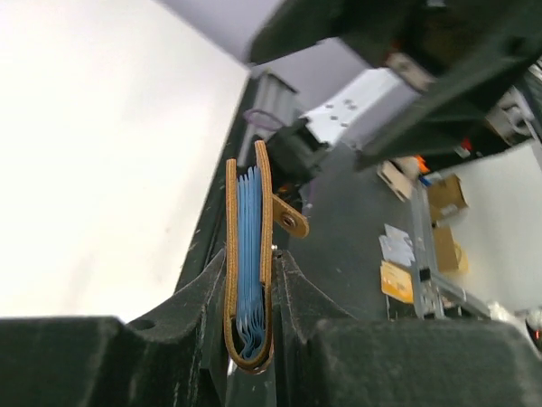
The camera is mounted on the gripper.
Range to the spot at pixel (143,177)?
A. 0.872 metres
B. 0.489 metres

B

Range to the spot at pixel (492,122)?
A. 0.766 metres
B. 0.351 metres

A

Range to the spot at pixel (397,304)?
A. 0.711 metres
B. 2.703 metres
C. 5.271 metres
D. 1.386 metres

A

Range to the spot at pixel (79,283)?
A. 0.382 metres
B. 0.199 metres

A

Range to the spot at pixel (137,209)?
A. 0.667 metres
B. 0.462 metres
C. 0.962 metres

B

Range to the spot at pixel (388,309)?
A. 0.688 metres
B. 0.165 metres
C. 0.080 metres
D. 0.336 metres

A

